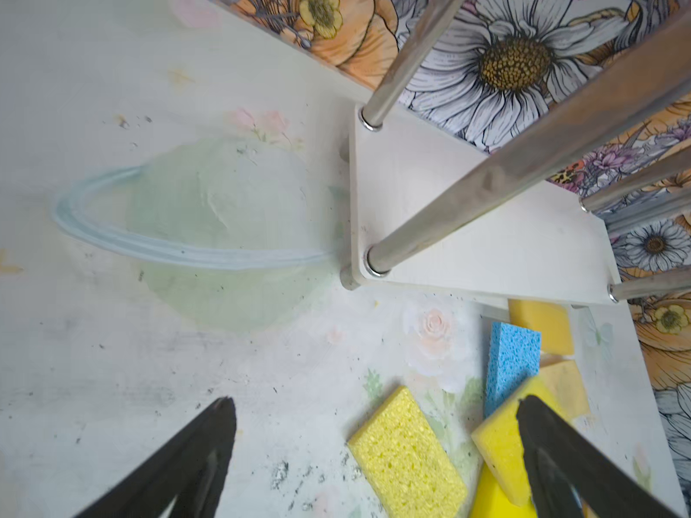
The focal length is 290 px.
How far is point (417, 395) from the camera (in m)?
0.325
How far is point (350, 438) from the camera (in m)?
0.276
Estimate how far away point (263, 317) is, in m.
0.272
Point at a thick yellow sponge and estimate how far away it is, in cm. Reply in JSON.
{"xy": [410, 472], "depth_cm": 27.8}
